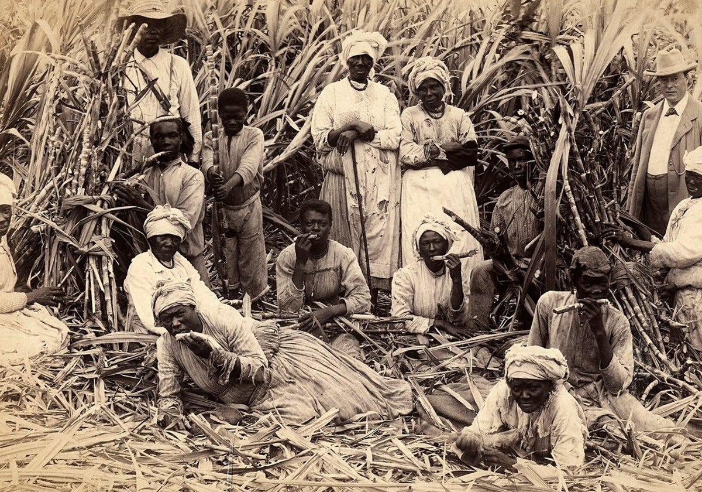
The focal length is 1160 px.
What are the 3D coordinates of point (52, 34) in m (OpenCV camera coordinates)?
(-1.67, -1.19, 6.53)

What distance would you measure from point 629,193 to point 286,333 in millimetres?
2112

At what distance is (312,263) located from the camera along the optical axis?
6.52 metres

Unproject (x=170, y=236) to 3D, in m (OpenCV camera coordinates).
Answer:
(-0.96, -0.05, 6.16)

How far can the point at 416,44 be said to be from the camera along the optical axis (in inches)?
277

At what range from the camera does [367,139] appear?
6.81 meters

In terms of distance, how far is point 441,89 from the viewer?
22.0 feet

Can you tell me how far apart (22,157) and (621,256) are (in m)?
3.43

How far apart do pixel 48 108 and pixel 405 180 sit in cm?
209

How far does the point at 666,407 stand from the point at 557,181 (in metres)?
1.35

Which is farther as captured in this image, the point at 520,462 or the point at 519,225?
the point at 519,225

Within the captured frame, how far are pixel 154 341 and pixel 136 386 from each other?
253 mm

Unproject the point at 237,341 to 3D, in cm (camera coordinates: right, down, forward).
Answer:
(-59, 49, 602)

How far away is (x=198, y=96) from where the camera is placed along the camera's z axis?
6707mm

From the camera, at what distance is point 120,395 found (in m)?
6.07

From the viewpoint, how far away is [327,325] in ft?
21.1

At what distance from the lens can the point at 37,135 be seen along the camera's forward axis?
6.58 meters

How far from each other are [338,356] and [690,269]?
195 centimetres

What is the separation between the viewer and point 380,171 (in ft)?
22.5

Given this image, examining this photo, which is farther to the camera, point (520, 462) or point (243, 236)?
point (243, 236)
